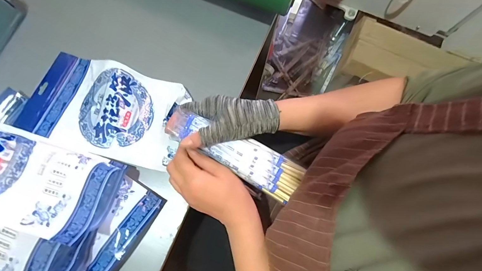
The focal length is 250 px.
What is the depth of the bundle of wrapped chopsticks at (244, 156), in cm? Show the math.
Edges: (172, 115), (297, 188)
Actual size: about 20.2 cm
Size in the image = sqrt((297 - 172)^2 + (188 - 115)^2) = 145 px
Distance from the camera = focal length * actual size / size in the image = 250 * 20.2 / 145 = 34.8 cm
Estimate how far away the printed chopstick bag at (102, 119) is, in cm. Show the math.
Edges: (28, 100), (177, 149)
Actual size: about 25.5 cm
Size in the image = sqrt((177 - 28)^2 + (149 - 100)^2) = 157 px
Distance from the camera = focal length * actual size / size in the image = 250 * 25.5 / 157 = 40.6 cm
